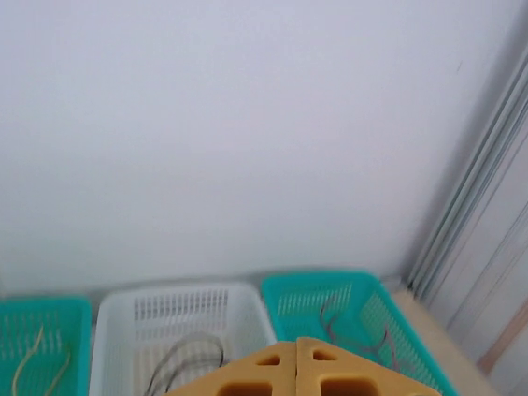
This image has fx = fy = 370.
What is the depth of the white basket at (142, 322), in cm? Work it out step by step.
Real size ≈ 29.3 cm
Edge pixels: (90, 388), (243, 284)
Apparent size = √((243 − 90)² + (388 − 284)²) = 185 px
Distance from the camera = focal length × real size ÷ apparent size = 370 × 29.3 ÷ 185 = 58.6 cm
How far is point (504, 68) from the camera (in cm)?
75.6
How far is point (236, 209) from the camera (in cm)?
70.8
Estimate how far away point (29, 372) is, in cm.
56.2
